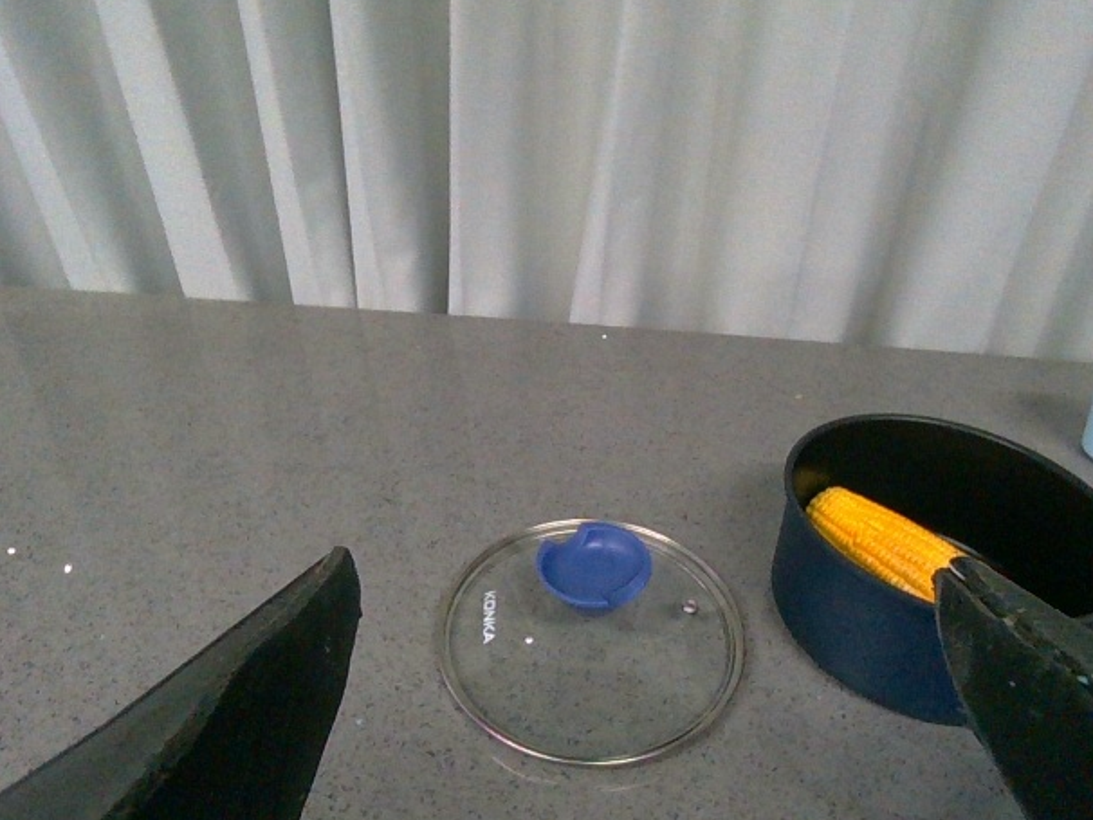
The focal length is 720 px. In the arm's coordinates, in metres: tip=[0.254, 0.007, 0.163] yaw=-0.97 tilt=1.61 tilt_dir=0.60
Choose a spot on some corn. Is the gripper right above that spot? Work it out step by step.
Corn: pixel (902, 552)
Going straight down, the gripper lands: below the picture
Error right in the picture ≈ 0.169 m
Error up in the picture ≈ 0.222 m
Picture right, in the arm's axes = (cos(yaw), sin(yaw)) = (cos(-0.97), sin(-0.97)) = (0.565, -0.825)
Picture up, in the arm's axes = (-sin(yaw), cos(yaw)) = (0.825, 0.565)
Move = error right × picture right + error up × picture up = 0.169 × (0.565, -0.825) + 0.222 × (0.825, 0.565) = (0.279, -0.014) m
Goal = tip + move = (0.254, 0.007) + (0.279, -0.014) = (0.533, -0.007) m
Distance to move = √(0.279² + (-0.014)²) = 0.279 m
Lined up (within 0.02 m)? 0.279 ≥ 0.02, so no
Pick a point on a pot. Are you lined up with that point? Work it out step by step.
Pot: pixel (1014, 510)
Going straight down, the gripper lands: below the picture
Error right in the picture ≈ 0.258 m
Error up in the picture ≈ 0.270 m
Picture right, in the arm's axes = (cos(yaw), sin(yaw)) = (cos(-0.97), sin(-0.97)) = (0.565, -0.825)
Picture up, in the arm's axes = (-sin(yaw), cos(yaw)) = (0.825, 0.565)
Move = error right × picture right + error up × picture up = 0.258 × (0.565, -0.825) + 0.270 × (0.825, 0.565) = (0.369, -0.060) m
Goal = tip + move = (0.254, 0.007) + (0.369, -0.060) = (0.623, -0.053) m
Distance to move = √(0.369² + (-0.060)²) = 0.374 m
Lined up (within 0.02 m)? 0.374 ≥ 0.02, so no
